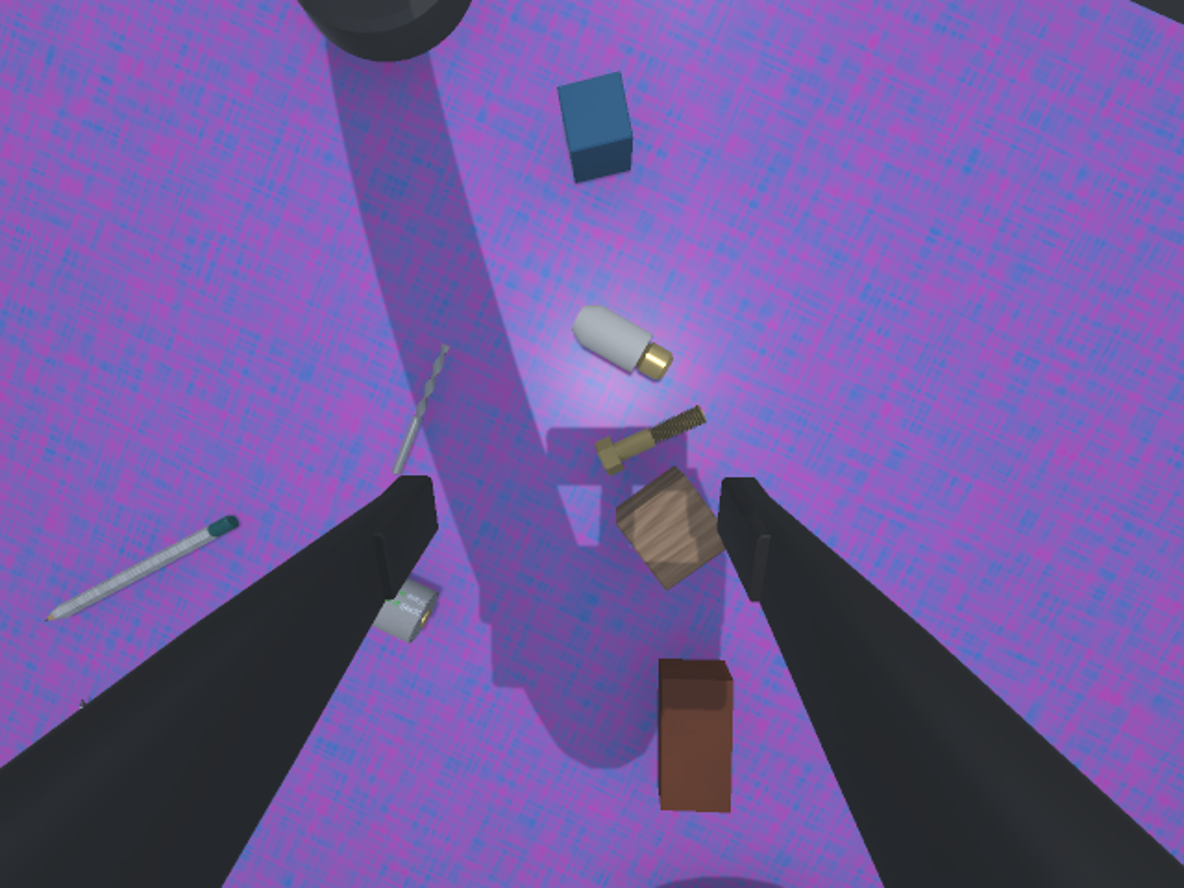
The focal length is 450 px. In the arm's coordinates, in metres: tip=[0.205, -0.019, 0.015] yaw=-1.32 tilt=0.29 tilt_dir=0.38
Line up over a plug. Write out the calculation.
Plug: at (620, 341)
Going straight down, the gripper lands at: (592, 463)
Gap right in the picture ≈ 0.014 m
Gap up in the picture ≈ 0.057 m
Picture right, in the arm's axes = (cos(yaw), sin(yaw)) = (cos(-1.32), sin(-1.32)) = (0.248, -0.969)
Picture up, in the arm's axes = (-sin(yaw), cos(yaw)) = (0.969, 0.248)
Move = gap right × picture right + gap up × picture up = 0.014 × (0.248, -0.969) + 0.057 × (0.969, 0.248) = (0.059, 0.001) m
New position = tip + move = (0.205, -0.019) + (0.059, 0.001) = (0.264, -0.018) m
Length of the move = √(0.059² + 0.001²) = 0.059 m
Lined up already (within 0.02 m)? 0.059 ≥ 0.02, so no
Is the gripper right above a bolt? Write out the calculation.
Bolt: at (646, 439)
Going straight down, the gripper lands at: (592, 463)
Gap right in the picture ≈ 0.026 m
Gap up in the picture ≈ 0.013 m
Picture right, in the arm's axes = (cos(yaw), sin(yaw)) = (cos(-1.32), sin(-1.32)) = (0.248, -0.969)
Picture up, in the arm's axes = (-sin(yaw), cos(yaw)) = (0.969, 0.248)
Move = gap right × picture right + gap up × picture up = 0.026 × (0.248, -0.969) + 0.013 × (0.969, 0.248) = (0.019, -0.022) m
New position = tip + move = (0.205, -0.019) + (0.019, -0.022) = (0.224, -0.041) m
Length of the move = √(0.019² + (-0.022)²) = 0.029 m
Lined up (within 0.02 m)? 0.029 ≥ 0.02, so no
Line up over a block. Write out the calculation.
Block: at (670, 528)
Going straight down, the gripper lands at: (592, 463)
Gap right in the picture ≈ 0.034 m
Gap up in the picture ≈ -0.023 m
Picture right, in the arm's axes = (cos(yaw), sin(yaw)) = (cos(-1.32), sin(-1.32)) = (0.248, -0.969)
Picture up, in the arm's axes = (-sin(yaw), cos(yaw)) = (0.969, 0.248)
Move = gap right × picture right + gap up × picture up = 0.034 × (0.248, -0.969) + (-0.023) × (0.969, 0.248) = (-0.014, -0.039) m
New position = tip + move = (0.205, -0.019) + (-0.014, -0.039) = (0.191, -0.058) m
Length of the move = √((-0.014)² + (-0.039)²) = 0.041 m
Lined up already (within 0.02 m)? 0.041 ≥ 0.02, so no
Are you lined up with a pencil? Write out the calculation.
Pencil: at (145, 568)
Going straight down, the gripper lands at: (592, 463)
Gap right in the picture ≈ -0.233 m
Gap up in the picture ≈ -0.056 m
Picture right, in the arm's axes = (cos(yaw), sin(yaw)) = (cos(-1.32), sin(-1.32)) = (0.248, -0.969)
Picture up, in the arm's axes = (-sin(yaw), cos(yaw)) = (0.969, 0.248)
Move = gap right × picture right + gap up × picture up = -0.233 × (0.248, -0.969) + (-0.056) × (0.969, 0.248) = (-0.112, 0.212) m
New position = tip + move = (0.205, -0.019) + (-0.112, 0.212) = (0.093, 0.193) m
Length of the move = √((-0.112)² + 0.212²) = 0.240 m
Lined up (within 0.02 m)? 0.240 ≥ 0.02, so no
